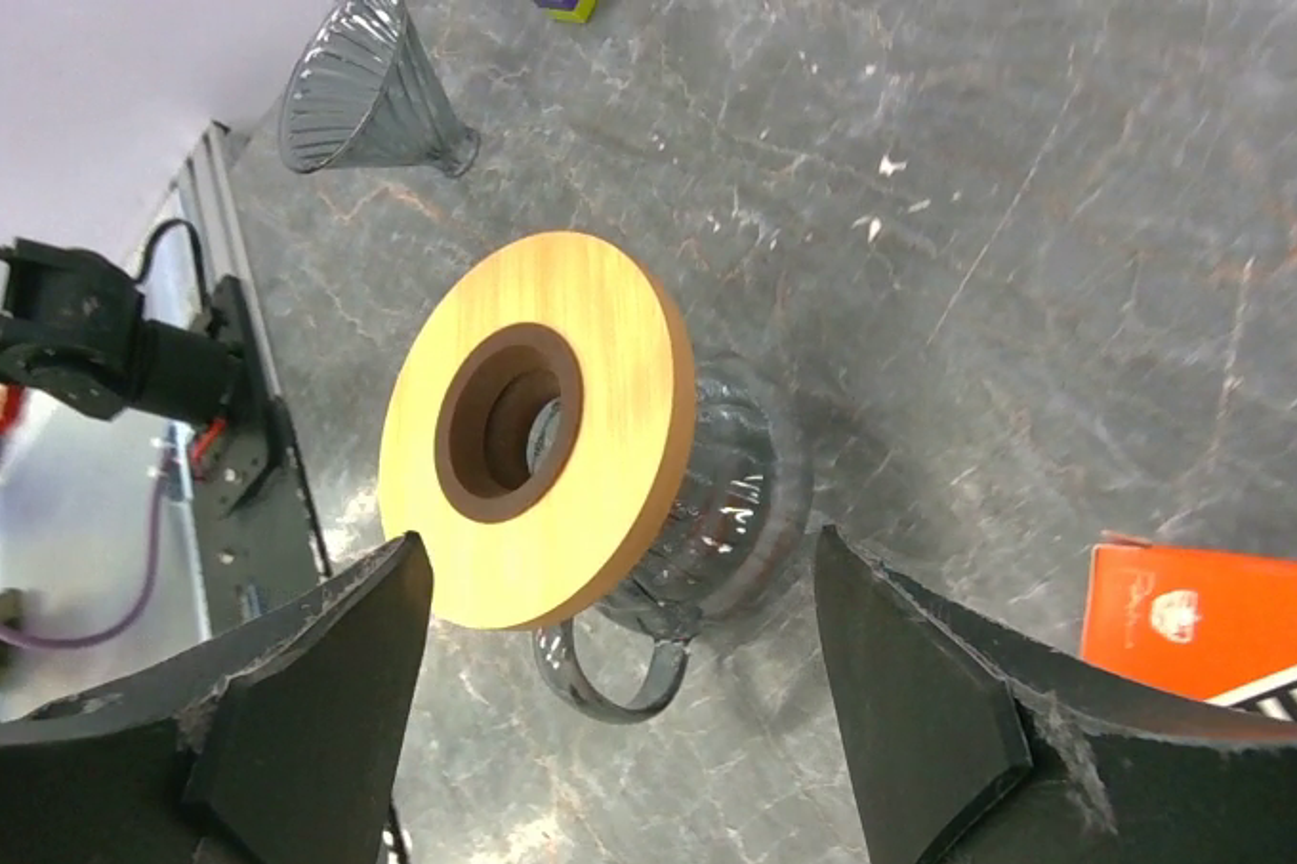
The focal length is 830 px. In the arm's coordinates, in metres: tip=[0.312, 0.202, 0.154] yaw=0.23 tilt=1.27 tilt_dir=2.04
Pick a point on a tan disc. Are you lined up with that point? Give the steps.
Tan disc: pixel (557, 325)
Going straight down, the gripper lands at: (906, 623)
Gap right in the picture ~ -0.057 m
Gap up in the picture ~ 0.080 m
Picture right, in the arm's axes = (cos(yaw), sin(yaw)) = (cos(0.23), sin(0.23)) = (0.974, 0.228)
Picture up, in the arm's axes = (-sin(yaw), cos(yaw)) = (-0.228, 0.974)
Move = gap right * picture right + gap up * picture up = -0.057 * (0.974, 0.228) + 0.080 * (-0.228, 0.974) = (-0.074, 0.065) m
Goal = tip + move = (0.312, 0.202) + (-0.074, 0.065) = (0.238, 0.267) m
Distance to move = sqrt((-0.074)**2 + 0.065**2) = 0.098 m
Lined up (within 0.02 m)? 0.098 >= 0.02, so no
